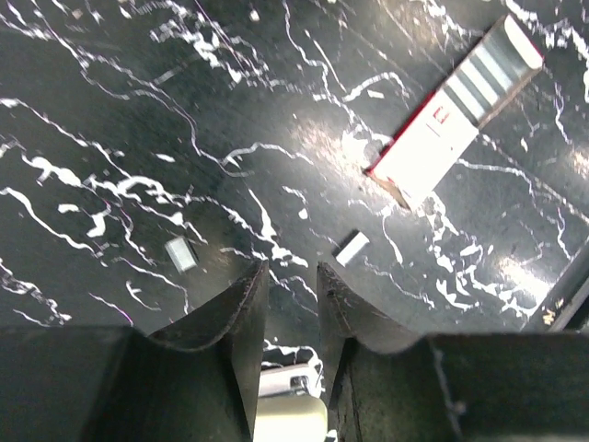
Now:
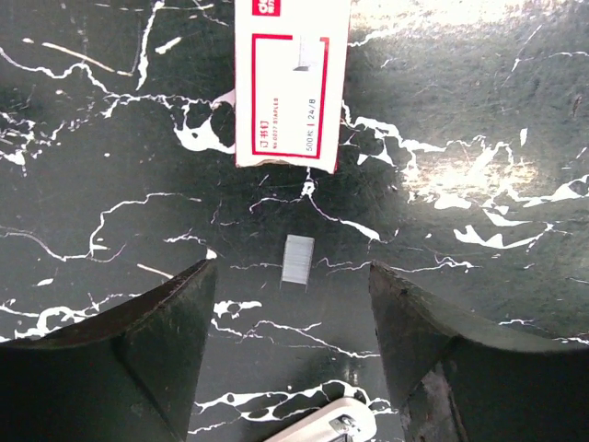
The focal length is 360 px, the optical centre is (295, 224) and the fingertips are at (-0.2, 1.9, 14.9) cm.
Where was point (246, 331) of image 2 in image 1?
[280, 278]
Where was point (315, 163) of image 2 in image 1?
[408, 200]
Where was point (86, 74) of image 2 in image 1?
[323, 72]
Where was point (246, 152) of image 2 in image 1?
[382, 171]
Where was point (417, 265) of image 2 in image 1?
[409, 290]
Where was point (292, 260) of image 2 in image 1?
[348, 247]
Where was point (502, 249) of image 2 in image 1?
[452, 304]
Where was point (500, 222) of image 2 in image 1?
[459, 288]
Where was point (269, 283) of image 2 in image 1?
[323, 254]
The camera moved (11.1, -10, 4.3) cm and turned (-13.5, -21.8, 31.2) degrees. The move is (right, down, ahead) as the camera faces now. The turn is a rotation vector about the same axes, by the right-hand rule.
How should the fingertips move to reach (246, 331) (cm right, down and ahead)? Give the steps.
Same point in image 1: (280, 278)
Lens distortion: small
Without the rotation = (280, 278) rotated by (13.5, 21.8, -31.2) degrees = (424, 158)
Parallax in x = 424 - 246 = 178 px
Pixels from centre = 424 - 295 = 129 px
Depth = (focal length * move right - pixels from centre * move ahead) / parallax = (360 * 11.1 - 129 * 4.3) / 178 = (3996 - 554.7) / 178 = 3441.3 / 178 = 19.3 cm
Right of the camera = (x - centre x) * depth / focal length = (246 - 295) * 19.3 / 360 = -2.6 cm
Down from the camera = (y - centre y) * depth / focal length = (331 - 224) * 19.3 / 360 = 5.7 cm
From the fingertips = (right, down, depth) - fingertips = (-2.6, 5.7, 19.3) - (-0.2, 1.9, 14.9) = (-2.4, 3.8, 4.4) cm
Would the fingertips close on that exact spot? no
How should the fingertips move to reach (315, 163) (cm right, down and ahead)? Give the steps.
Same point in image 1: (408, 200)
Lens distortion: small
Without the rotation = (408, 200) rotated by (13.5, 21.8, -31.2) degrees = (529, -18)
Parallax in x = 529 - 315 = 214 px
Pixels from centre = 529 - 295 = 234 px
Depth = (focal length * move right - pixels from centre * move ahead) / parallax = (360 * 11.1 - 234 * 4.3) / 214 = (3996 - 1006.2) / 214 = 2989.8 / 214 = 14.0 cm
Right of the camera = (x - centre x) * depth / focal length = (315 - 295) * 14.0 / 360 = 0.8 cm
Down from the camera = (y - centre y) * depth / focal length = (163 - 224) * 14.0 / 360 = -2.4 cm
From the fingertips = (right, down, depth) - fingertips = (0.8, -2.4, 14.0) - (-0.2, 1.9, 14.9) = (1.0, -4.3, -0.9) cm
Would the fingertips close on that exact spot? no
